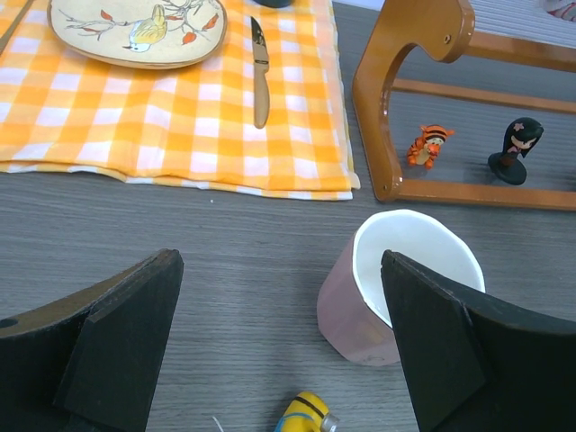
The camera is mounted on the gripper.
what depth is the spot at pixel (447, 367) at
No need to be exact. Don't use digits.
Ninety-one millimetres

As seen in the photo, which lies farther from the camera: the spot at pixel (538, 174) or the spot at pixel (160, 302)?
The spot at pixel (538, 174)

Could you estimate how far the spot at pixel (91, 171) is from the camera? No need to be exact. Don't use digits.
Three hundred three millimetres

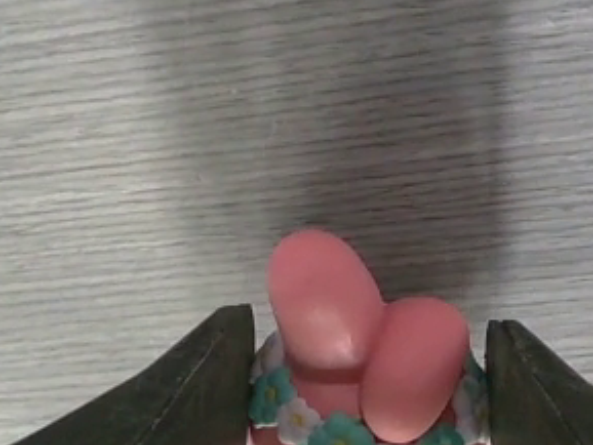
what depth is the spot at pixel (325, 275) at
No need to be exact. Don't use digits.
One hundred twenty-two millimetres

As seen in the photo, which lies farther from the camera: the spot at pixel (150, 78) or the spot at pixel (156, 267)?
The spot at pixel (156, 267)

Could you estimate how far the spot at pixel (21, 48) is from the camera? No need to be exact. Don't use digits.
One hundred forty-four millimetres

